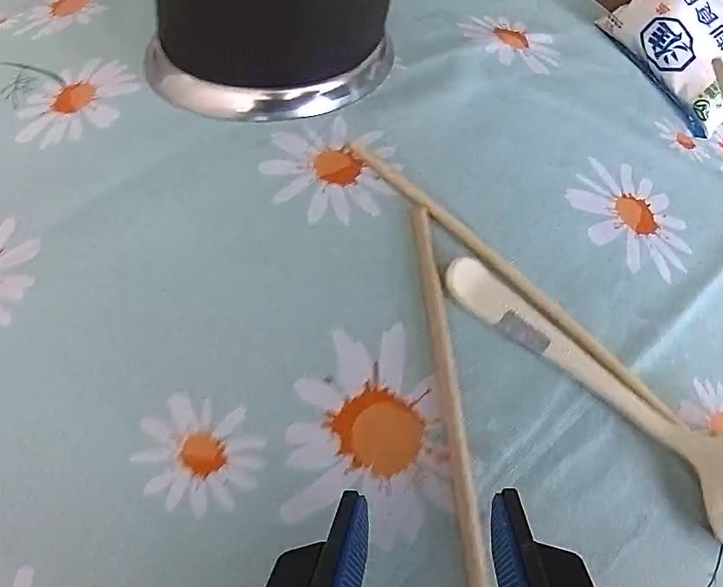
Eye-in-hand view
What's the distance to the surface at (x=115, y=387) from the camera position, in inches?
Around 5.9 inches.
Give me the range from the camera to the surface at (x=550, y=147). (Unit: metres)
0.233 metres from the camera.
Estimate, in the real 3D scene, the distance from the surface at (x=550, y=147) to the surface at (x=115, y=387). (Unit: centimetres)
About 20.5 centimetres.
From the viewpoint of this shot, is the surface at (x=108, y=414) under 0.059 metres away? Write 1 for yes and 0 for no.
0
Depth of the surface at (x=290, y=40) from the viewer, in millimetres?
Around 194 millimetres.
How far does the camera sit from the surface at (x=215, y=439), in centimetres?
I'd estimate 14.7 centimetres.
